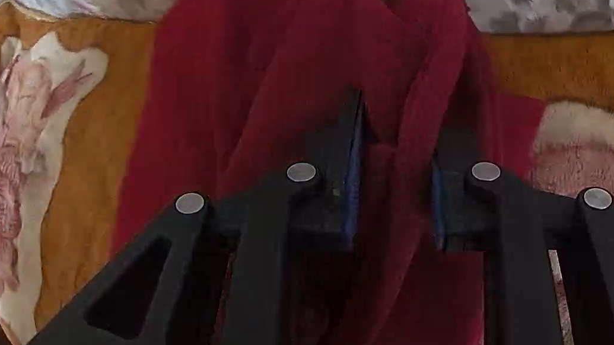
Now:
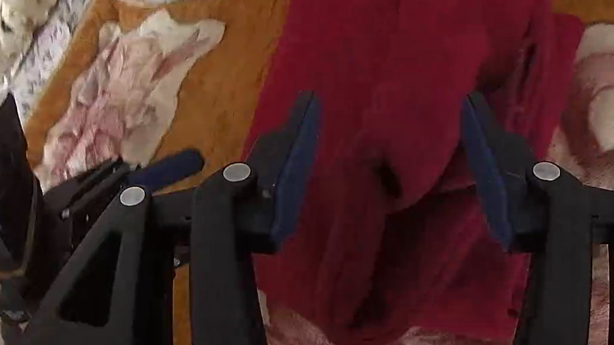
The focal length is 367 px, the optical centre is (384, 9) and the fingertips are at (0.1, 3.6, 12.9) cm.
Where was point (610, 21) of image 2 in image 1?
[576, 97]
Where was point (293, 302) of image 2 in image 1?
out of view
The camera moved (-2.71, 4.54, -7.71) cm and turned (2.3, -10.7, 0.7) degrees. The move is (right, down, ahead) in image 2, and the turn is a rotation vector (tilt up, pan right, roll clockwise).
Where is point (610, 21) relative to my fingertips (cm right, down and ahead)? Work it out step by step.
Match in image 1: (576, 97)
Lens distortion: too large to triangulate
Depth by eye ~ 23.1 cm
Right of the camera ~ 16.5 cm
Down from the camera ~ 0.9 cm
From the fingertips = (right, down, depth) - fingertips = (16.5, 0.9, 23.1) - (0.1, 3.6, 12.9) = (16.4, -2.7, 10.2) cm
Would the fingertips close on that exact spot? no
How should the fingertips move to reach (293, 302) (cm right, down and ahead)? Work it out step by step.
Match in image 1: out of view, so can't triangulate
Depth by eye ~ 14.2 cm
Right of the camera ~ -4.8 cm
Down from the camera ~ 15.4 cm
From the fingertips = (right, down, depth) - fingertips = (-4.8, 15.4, 14.2) - (0.1, 3.6, 12.9) = (-4.9, 11.8, 1.3) cm
Would the fingertips close on that exact spot? no
